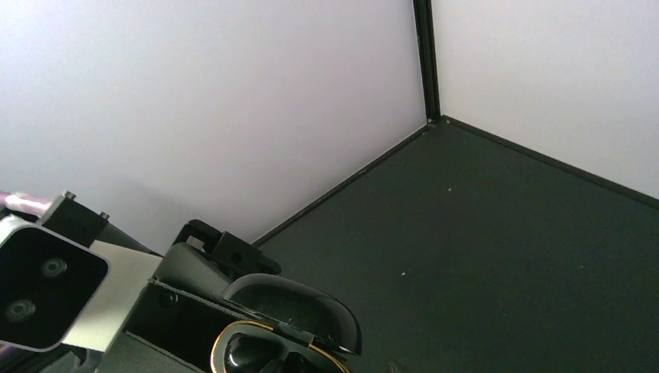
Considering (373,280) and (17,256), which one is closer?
(17,256)

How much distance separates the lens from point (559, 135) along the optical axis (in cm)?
66.5

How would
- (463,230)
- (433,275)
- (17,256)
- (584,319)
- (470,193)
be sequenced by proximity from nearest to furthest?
(17,256) < (584,319) < (433,275) < (463,230) < (470,193)

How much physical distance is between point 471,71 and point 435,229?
38.5 cm

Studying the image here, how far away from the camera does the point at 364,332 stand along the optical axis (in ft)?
1.833

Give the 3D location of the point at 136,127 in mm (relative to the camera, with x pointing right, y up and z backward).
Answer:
(-331, 105, -585)

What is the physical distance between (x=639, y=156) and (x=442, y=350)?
0.462 m

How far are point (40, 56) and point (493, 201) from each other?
80.1 centimetres

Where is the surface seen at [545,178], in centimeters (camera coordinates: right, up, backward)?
(44.5, 1.9, -67.5)

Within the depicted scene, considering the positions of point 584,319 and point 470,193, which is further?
point 470,193

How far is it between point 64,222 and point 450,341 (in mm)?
521

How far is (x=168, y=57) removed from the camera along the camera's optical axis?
561mm

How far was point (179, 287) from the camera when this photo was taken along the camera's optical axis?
0.496ft

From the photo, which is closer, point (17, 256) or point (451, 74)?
point (17, 256)

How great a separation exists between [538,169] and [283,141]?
54.6 centimetres

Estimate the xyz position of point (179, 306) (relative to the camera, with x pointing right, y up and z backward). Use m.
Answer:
(-0.066, -0.054, -0.152)

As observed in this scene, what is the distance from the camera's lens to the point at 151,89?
571mm

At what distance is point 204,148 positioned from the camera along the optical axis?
668mm

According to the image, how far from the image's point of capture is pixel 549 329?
48.2 centimetres

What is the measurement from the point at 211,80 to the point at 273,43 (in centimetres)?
13.8

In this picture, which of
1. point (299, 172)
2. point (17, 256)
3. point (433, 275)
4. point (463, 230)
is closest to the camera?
point (17, 256)

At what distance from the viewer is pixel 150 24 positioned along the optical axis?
0.526 m

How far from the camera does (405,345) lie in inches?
20.66
